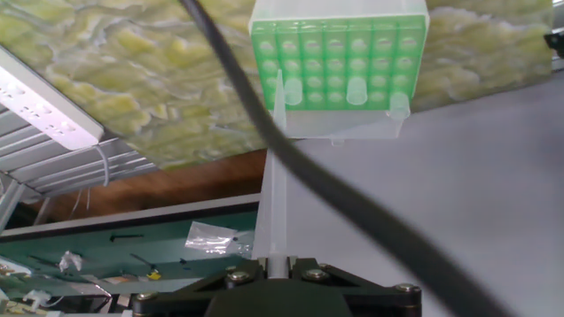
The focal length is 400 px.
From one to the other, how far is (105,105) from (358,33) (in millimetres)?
433

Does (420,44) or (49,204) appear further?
(49,204)

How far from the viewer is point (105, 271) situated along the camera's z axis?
1.585 metres

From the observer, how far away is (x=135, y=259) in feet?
4.712

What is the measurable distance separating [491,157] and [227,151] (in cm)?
39.4

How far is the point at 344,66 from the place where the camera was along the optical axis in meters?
0.299

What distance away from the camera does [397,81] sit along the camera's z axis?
0.305 m

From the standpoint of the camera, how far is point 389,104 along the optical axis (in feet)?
1.070

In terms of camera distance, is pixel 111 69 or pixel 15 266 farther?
pixel 15 266

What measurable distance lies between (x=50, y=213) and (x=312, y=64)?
2.451m

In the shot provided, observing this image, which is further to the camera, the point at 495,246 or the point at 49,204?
the point at 49,204

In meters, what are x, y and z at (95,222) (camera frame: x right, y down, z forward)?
(-0.586, 0.202, 1.270)

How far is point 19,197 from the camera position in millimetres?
818

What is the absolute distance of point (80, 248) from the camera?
1398mm

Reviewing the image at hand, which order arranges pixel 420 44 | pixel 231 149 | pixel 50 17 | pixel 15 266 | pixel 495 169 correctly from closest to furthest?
pixel 420 44, pixel 50 17, pixel 495 169, pixel 231 149, pixel 15 266

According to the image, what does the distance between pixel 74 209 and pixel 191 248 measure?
1454 mm

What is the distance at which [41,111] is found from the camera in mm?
560

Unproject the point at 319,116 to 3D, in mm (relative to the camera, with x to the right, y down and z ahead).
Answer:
(34, -38, 362)

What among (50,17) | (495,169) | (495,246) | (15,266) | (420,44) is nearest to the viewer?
(420,44)

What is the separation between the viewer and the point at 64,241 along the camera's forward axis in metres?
1.358

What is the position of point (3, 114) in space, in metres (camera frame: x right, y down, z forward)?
(-0.437, -0.069, 0.633)

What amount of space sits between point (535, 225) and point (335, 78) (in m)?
0.360

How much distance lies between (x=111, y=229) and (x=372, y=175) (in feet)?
2.983
